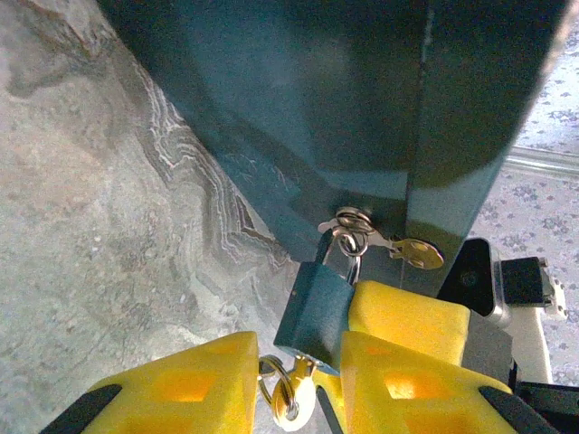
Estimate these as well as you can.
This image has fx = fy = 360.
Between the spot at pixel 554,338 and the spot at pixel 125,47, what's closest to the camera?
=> The spot at pixel 125,47.
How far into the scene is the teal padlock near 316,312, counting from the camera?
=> 0.102m.
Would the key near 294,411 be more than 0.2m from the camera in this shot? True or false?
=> False.
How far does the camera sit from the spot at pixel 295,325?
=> 0.099m.
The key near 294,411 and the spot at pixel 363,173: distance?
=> 0.069m.
